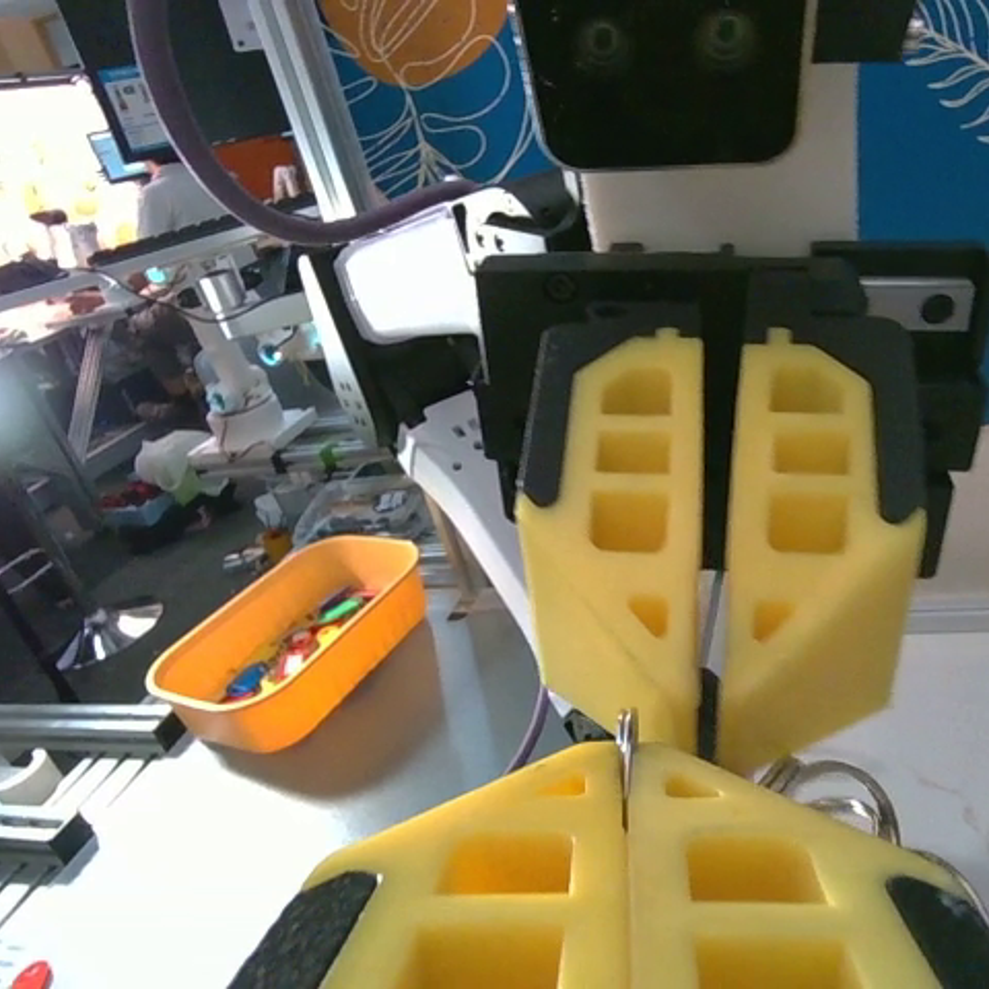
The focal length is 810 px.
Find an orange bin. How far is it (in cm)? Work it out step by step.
Pixel: (190, 678)
Opposite edges: (189, 729), (418, 553)
Apparent span = sqrt((418 - 189)**2 + (729 - 553)**2) = 289 px
Physical span ~ 24.5 cm
Distance from the camera = focal length * physical span / apparent span = 810 * 24.5 / 289 = 68.7 cm
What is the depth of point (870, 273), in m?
0.154
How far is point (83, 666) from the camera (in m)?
2.473
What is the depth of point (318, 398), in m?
1.334
